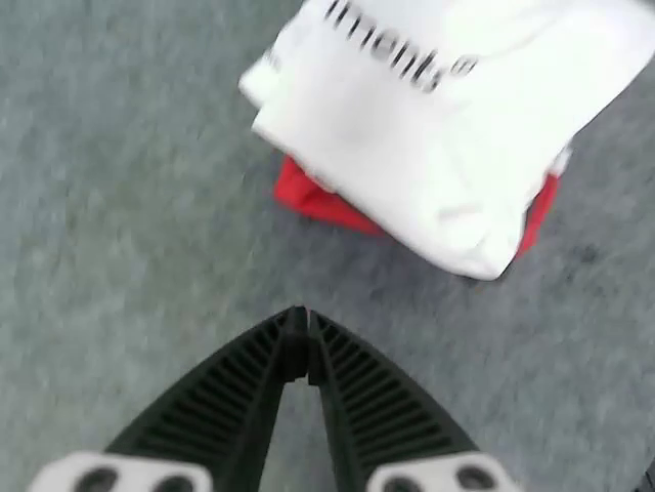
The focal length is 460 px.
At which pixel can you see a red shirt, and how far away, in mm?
[312,196], 270 mm

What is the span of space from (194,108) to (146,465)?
0.264 metres

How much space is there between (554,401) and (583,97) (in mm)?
167

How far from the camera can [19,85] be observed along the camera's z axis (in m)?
0.311

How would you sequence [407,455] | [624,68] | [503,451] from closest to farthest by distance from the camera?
[407,455], [624,68], [503,451]

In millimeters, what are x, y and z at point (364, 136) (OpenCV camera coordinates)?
(15, -55, 231)

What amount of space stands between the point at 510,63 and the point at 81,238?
0.907 ft

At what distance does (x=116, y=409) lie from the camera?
11.63 inches

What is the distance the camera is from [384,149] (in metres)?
0.229

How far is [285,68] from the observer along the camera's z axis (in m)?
0.238

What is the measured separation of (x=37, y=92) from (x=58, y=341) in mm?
166

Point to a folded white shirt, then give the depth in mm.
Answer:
(450,103), 227 mm

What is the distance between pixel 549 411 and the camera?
0.267m

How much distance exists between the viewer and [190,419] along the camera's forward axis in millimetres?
90

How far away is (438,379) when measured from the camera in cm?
27.2

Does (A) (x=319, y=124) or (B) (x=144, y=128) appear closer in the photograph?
(A) (x=319, y=124)

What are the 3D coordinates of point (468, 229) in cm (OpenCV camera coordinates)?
(6.3, -0.8, 21.8)

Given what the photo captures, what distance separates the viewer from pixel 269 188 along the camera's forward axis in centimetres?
29.3

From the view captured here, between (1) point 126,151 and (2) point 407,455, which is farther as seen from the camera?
(1) point 126,151
